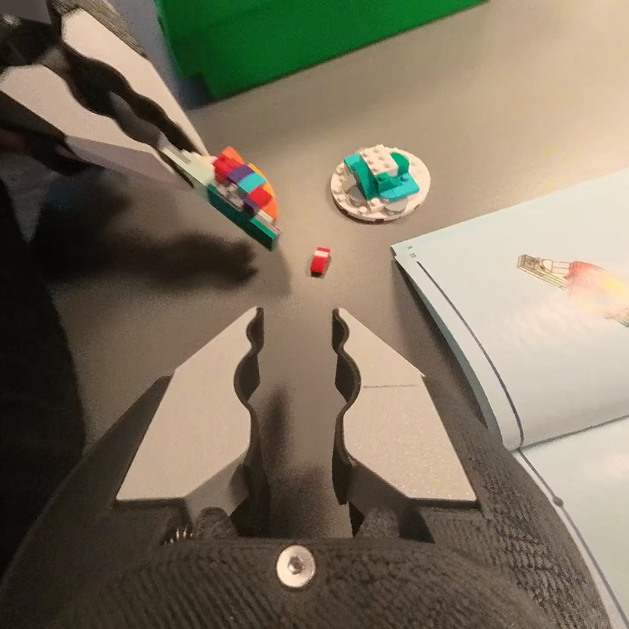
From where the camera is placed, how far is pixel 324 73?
0.304 metres

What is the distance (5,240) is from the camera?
0.184m

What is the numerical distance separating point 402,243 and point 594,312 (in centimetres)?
9.9

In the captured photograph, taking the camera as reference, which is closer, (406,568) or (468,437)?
(406,568)

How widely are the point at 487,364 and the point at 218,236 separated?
18.0cm

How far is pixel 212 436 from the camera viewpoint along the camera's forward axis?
73 millimetres

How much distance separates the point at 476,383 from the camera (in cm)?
14.6

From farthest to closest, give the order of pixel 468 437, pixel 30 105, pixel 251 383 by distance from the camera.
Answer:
1. pixel 30 105
2. pixel 251 383
3. pixel 468 437

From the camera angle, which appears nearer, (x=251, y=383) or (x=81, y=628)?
(x=81, y=628)

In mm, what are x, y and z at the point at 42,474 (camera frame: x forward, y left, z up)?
(136, 124, -73)

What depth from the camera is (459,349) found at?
153 mm

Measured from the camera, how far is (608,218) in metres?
0.188

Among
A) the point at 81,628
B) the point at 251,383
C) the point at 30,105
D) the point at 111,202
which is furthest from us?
the point at 111,202

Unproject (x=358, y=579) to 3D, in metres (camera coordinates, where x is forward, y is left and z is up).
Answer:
(0.046, -0.006, -0.040)

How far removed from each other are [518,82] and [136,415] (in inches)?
13.06

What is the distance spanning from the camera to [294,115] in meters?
0.282

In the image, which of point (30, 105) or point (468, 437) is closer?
point (468, 437)

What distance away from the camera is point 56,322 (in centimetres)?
19.7

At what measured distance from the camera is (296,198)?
23.6 cm

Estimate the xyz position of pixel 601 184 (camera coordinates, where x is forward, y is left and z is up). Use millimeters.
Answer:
(207, -168, 74)

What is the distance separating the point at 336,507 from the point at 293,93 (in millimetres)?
317

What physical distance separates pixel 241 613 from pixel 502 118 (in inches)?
12.04

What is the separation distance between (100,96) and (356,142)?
16.8cm
